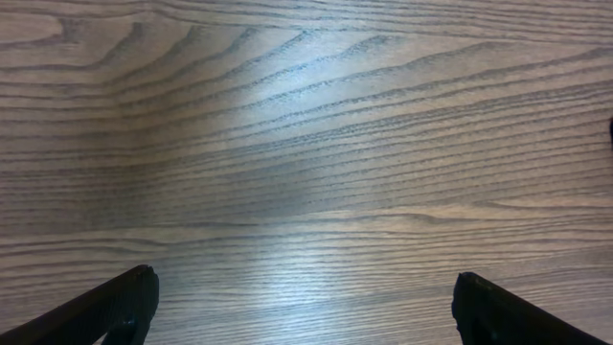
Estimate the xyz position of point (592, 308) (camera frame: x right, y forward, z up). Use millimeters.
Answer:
(283, 307, -134)

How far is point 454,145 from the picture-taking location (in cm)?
23.0

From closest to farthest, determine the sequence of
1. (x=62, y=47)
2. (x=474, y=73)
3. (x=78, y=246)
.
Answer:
(x=62, y=47) < (x=78, y=246) < (x=474, y=73)

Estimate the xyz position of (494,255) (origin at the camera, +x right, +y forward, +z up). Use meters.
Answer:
(0.160, 0.264, -0.070)

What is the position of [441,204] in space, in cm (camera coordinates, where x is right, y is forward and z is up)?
(10.4, 24.1, -2.4)

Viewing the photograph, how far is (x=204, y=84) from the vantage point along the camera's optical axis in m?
0.186

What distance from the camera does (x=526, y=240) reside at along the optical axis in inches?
10.53

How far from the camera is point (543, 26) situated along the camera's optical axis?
8.73 inches

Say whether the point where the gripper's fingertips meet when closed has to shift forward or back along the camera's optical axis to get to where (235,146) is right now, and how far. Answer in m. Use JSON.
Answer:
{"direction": "forward", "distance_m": 0.103}

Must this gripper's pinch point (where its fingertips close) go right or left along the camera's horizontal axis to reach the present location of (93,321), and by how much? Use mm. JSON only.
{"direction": "left", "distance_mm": 46}

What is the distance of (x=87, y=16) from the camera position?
0.544 feet

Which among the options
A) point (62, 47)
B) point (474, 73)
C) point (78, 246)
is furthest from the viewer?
point (474, 73)

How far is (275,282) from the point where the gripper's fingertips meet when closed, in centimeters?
14.2

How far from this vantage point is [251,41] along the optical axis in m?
0.185

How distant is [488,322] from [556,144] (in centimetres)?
24.0

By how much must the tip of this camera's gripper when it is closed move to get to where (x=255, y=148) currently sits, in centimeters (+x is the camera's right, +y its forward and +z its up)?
(-3.3, 10.6, 5.0)

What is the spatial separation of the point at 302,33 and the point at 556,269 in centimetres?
30.6

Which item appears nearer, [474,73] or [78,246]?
[78,246]

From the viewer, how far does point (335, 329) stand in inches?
9.80

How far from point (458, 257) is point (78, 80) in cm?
29.3

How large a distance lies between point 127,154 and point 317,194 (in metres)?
0.122

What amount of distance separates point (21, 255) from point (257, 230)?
14.2 cm

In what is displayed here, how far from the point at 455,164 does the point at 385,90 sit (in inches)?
3.18

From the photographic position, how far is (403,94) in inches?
8.37

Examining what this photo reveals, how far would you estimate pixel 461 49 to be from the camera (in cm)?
21.3

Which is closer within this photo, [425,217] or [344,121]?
[344,121]

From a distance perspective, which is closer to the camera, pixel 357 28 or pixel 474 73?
pixel 357 28
